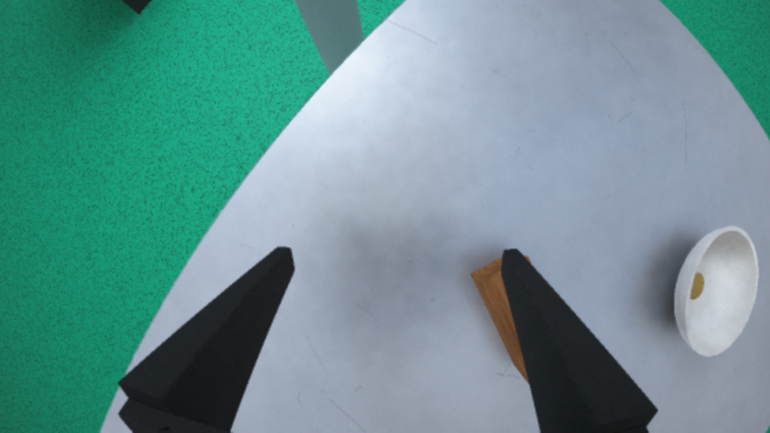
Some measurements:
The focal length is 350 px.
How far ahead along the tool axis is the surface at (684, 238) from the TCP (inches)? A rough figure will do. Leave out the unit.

2

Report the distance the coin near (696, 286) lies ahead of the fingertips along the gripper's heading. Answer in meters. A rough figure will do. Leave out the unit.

0.04

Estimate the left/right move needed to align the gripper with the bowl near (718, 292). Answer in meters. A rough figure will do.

right: 0.23

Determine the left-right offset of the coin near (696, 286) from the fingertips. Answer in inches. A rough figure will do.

right: 8

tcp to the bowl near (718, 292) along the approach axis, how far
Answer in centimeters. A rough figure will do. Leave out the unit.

4

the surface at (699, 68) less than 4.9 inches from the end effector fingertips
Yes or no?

No

